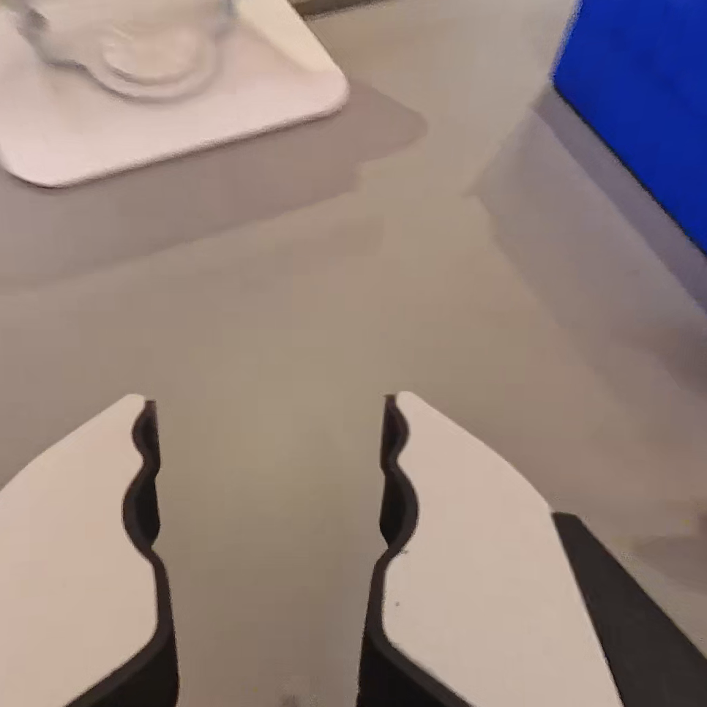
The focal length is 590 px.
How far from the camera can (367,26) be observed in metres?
0.47

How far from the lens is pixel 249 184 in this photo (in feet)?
1.21

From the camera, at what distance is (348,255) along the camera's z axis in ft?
1.16

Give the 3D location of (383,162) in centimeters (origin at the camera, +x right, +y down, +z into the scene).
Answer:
(1.3, -11.5, 40.0)

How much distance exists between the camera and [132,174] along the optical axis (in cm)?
35.7

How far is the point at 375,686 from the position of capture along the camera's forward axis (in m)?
0.07

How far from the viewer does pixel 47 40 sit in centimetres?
39.2

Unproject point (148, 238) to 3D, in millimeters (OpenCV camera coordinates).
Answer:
(-119, -63, 334)

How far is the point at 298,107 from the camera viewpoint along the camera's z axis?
1.336 feet

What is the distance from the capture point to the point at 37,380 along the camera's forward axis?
10.78 inches

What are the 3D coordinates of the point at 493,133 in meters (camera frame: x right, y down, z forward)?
(0.086, -0.139, 0.433)

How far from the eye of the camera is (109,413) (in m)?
0.11
